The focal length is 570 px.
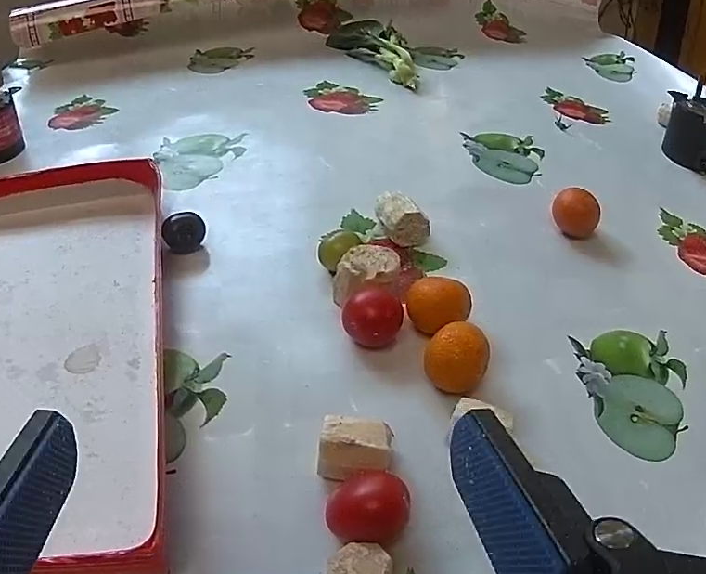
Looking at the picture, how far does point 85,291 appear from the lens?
0.322 meters

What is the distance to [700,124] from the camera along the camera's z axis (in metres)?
0.472

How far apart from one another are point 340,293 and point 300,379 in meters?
0.060

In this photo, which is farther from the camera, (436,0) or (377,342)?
(436,0)

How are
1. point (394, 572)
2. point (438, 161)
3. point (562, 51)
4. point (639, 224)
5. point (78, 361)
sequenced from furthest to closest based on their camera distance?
point (562, 51)
point (438, 161)
point (639, 224)
point (78, 361)
point (394, 572)

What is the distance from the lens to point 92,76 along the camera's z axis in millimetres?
600

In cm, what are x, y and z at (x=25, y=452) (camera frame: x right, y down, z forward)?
(-5.6, 3.0, 8.5)

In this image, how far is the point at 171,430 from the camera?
0.257 m

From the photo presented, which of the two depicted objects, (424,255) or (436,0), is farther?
(436,0)

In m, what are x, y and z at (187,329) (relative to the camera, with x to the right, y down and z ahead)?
(-0.091, 0.024, 0.308)

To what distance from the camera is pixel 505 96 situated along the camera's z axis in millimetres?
592

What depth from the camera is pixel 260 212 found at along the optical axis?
1.301 ft

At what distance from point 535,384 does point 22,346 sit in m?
0.284

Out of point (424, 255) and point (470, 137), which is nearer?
point (424, 255)

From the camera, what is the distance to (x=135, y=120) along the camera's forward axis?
508mm

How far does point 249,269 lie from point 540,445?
0.200 m

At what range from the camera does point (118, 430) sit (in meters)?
0.251

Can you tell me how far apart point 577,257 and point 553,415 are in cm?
14.2

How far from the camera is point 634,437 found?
0.883 feet

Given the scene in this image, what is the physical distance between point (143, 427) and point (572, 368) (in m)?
0.230

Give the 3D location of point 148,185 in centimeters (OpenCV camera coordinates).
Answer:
(-15.0, -7.5, 39.9)

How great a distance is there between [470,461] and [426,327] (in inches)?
7.71

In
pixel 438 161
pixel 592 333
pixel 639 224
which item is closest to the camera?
pixel 592 333
